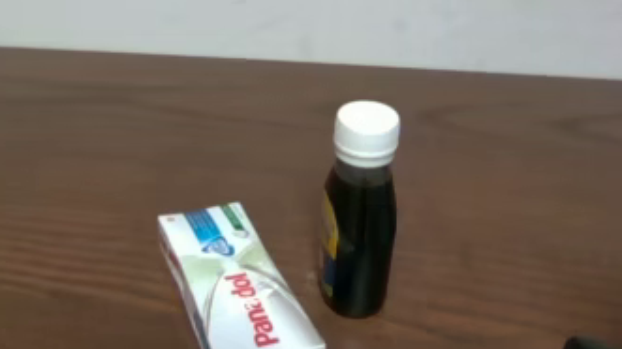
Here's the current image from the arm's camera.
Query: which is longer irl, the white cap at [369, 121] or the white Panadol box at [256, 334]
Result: The white Panadol box
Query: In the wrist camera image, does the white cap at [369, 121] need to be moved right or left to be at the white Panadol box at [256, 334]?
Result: Left
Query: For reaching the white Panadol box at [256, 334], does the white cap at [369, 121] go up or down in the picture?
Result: Down
